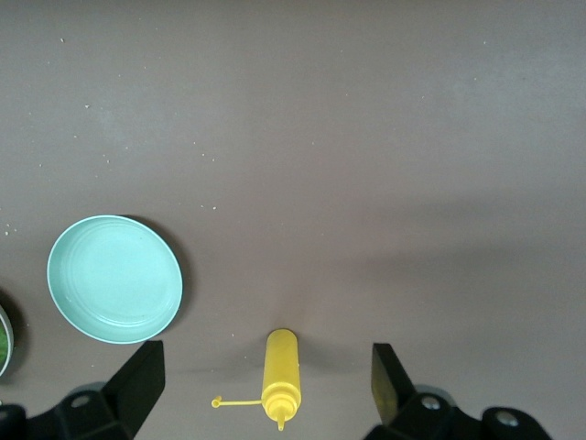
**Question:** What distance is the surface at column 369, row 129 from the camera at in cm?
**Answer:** 49.0

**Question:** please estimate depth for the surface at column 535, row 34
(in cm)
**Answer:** 46.2

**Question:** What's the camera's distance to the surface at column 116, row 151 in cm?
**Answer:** 50.2

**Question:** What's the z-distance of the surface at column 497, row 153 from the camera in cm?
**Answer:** 49.3

